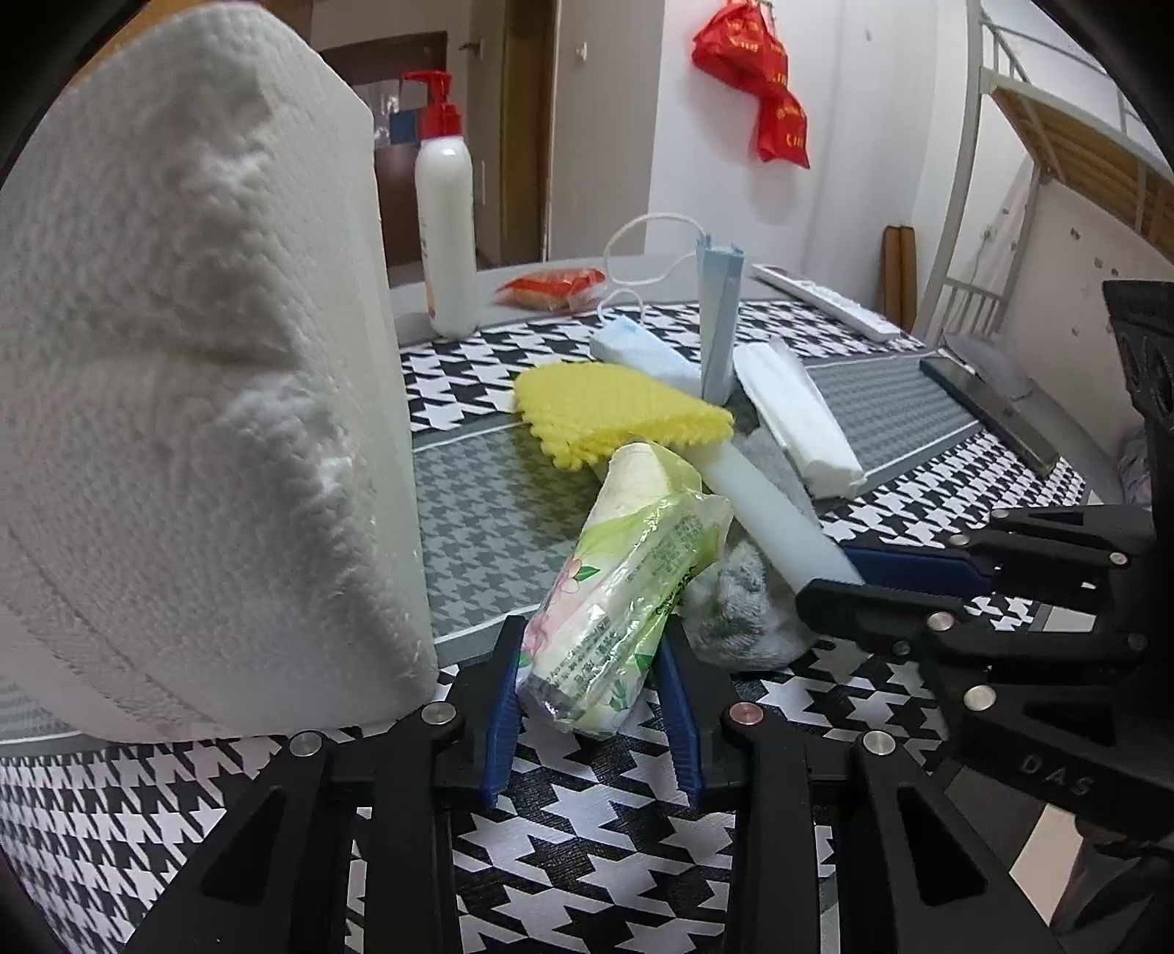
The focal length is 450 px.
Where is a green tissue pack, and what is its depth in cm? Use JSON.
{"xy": [624, 587], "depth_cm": 10.3}
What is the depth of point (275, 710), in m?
0.09
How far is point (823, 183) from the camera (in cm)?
123.1
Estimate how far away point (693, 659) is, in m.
0.10
